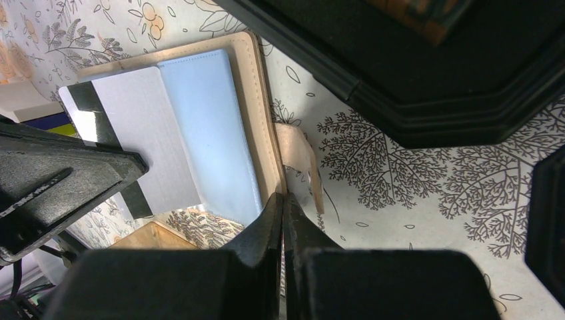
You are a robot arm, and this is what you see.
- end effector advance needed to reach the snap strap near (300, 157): 7 millimeters
